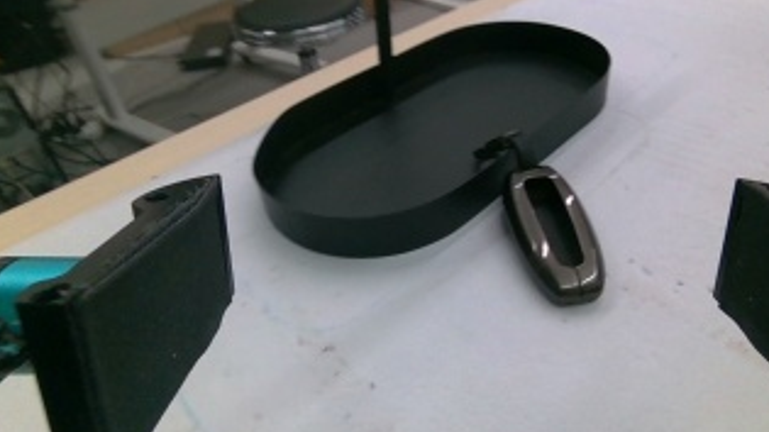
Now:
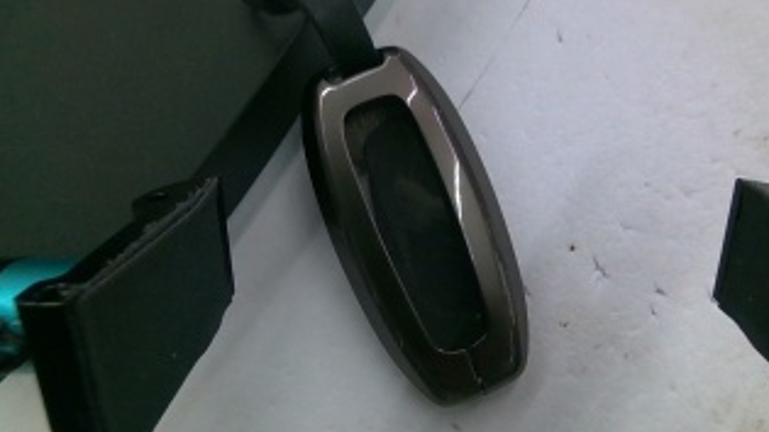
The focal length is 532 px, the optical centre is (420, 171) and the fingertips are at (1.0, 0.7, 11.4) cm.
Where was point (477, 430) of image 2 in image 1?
[576, 324]
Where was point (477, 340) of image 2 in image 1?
[578, 265]
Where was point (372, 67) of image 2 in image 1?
[538, 168]
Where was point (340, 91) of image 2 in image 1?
[522, 174]
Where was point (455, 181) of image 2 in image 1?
[570, 205]
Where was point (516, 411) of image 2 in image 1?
[598, 319]
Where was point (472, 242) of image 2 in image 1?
[577, 229]
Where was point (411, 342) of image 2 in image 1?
[543, 266]
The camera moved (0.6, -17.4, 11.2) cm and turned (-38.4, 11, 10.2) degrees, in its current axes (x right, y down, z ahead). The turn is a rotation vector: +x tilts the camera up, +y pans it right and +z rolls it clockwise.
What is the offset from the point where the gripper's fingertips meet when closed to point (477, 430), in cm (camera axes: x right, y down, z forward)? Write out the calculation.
In image 1: (576, 324)
Lens distortion: small
Without the rotation = (576, 324) rotated by (38.4, -11, -10.2) degrees = (463, -68)
Parallax in y = -68 − 430 = -498 px
Pixels from centre = -68 − 171 = -239 px
Depth = (focal length × move down − pixels from centre × move ahead) / parallax = (532 × (-17.4) − (-239) × 11.2) / (-498) = (-9256.8 − (-2676.8)) / (-498) = -6580 / (-498) = 13.2 cm
Right of the camera = (x − centre x) × depth / focal length = (477 − 420) × 13.2 / 532 = 1.4 cm
Down from the camera = (y − centre y) × depth / focal length = (430 − 171) × 13.2 / 532 = 6.4 cm
Offset = (right, down, depth) − fingertips = (1.4, 6.4, 13.2) − (1.0, 0.7, 11.4) = (0.4, 5.7, 1.8) cm
Is that point where the fingertips would close? no
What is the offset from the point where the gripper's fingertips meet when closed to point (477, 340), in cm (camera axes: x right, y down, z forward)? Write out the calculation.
In image 1: (578, 265)
Lens distortion: small
Without the rotation = (578, 265) rotated by (38.4, -11, -10.2) degrees = (462, -136)
Parallax in y = -136 − 340 = -476 px
Pixels from centre = -136 − 171 = -307 px
Depth = (focal length × move down − pixels from centre × move ahead) / parallax = (532 × (-17.4) − (-307) × 11.2) / (-476) = (-9256.8 − (-3438.4)) / (-476) = -5818.4 / (-476) = 12.2 cm
Right of the camera = (x − centre x) × depth / focal length = (477 − 420) × 12.2 / 532 = 1.3 cm
Down from the camera = (y − centre y) × depth / focal length = (340 − 171) × 12.2 / 532 = 3.9 cm
Offset = (right, down, depth) − fingertips = (1.3, 3.9, 12.2) − (1.0, 0.7, 11.4) = (0.3, 3.2, 0.8) cm
Is that point where the fingertips would close? no
